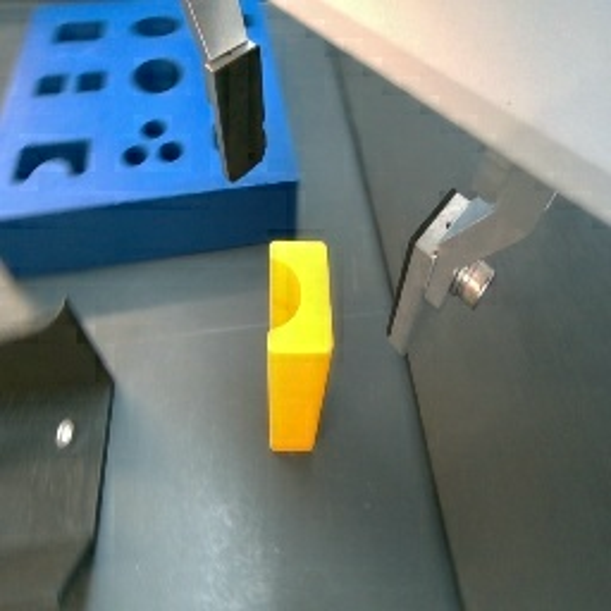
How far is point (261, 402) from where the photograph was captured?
25.8 cm

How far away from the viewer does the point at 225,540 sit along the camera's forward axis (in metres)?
0.219

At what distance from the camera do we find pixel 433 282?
113 millimetres

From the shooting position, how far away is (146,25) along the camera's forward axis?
0.376m

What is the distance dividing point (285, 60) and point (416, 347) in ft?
1.036

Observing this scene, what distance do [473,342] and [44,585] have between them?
25.5cm

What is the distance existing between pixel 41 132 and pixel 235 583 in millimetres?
287

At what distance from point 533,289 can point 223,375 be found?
203 millimetres

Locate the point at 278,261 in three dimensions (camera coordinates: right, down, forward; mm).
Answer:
(-10, -16, 183)

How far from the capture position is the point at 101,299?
28.6cm

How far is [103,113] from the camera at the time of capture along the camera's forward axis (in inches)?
11.94

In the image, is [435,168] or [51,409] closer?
[51,409]

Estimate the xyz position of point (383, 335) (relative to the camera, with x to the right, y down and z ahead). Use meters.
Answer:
(0.065, 0.017, 0.286)

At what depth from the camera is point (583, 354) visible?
0.193m

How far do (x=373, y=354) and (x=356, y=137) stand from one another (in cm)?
18.4

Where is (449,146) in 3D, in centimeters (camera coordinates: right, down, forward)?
(11.8, -9.3, 28.8)

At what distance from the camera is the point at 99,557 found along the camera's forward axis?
0.211 meters

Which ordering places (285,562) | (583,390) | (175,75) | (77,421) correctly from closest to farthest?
1. (583,390)
2. (285,562)
3. (77,421)
4. (175,75)

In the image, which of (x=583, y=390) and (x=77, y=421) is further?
(x=77, y=421)

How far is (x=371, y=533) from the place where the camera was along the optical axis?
0.738 feet

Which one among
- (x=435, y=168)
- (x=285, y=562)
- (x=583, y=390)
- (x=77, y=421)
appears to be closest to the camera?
(x=583, y=390)

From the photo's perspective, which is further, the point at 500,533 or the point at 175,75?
the point at 175,75

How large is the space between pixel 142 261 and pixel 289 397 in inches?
7.03
